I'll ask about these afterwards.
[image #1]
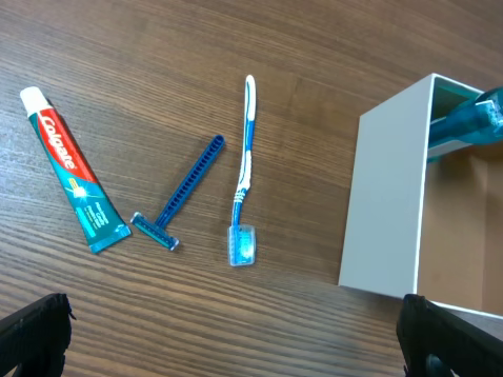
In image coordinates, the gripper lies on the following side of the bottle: left.
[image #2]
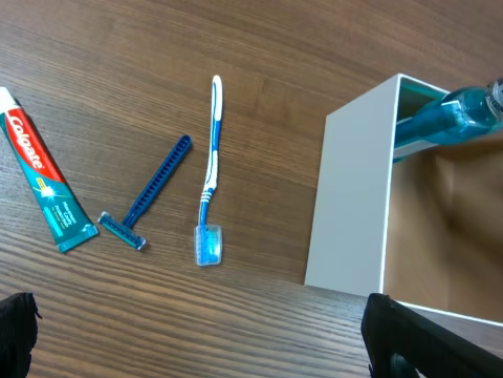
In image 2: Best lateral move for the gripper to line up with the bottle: right.
